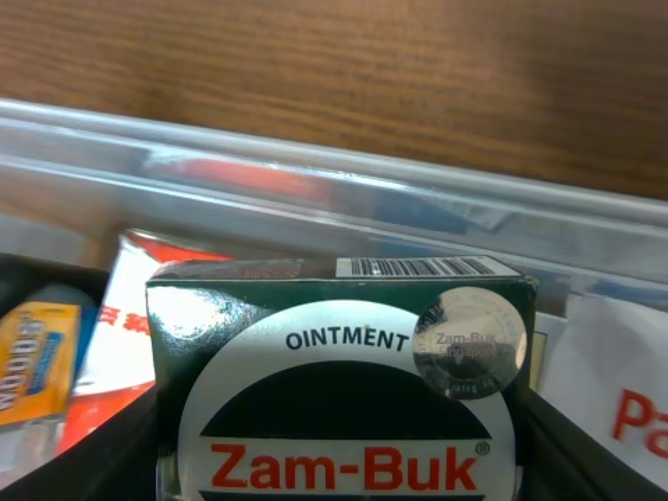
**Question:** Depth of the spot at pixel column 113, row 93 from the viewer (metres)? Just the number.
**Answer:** 0.202

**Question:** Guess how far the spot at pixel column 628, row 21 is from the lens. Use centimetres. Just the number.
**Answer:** 16.7

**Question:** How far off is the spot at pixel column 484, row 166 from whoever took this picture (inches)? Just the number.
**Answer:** 6.6

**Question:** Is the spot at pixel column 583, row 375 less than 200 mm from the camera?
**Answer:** Yep.

